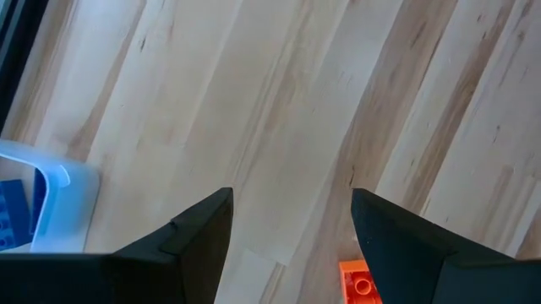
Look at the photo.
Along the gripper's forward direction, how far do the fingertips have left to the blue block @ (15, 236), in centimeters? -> 12.0 centimeters
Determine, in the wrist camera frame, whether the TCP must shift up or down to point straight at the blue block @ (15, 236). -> Down
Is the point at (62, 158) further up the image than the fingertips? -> Yes
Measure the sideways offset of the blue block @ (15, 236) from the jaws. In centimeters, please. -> 25.7 centimeters left
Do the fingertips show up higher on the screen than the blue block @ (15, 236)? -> Yes
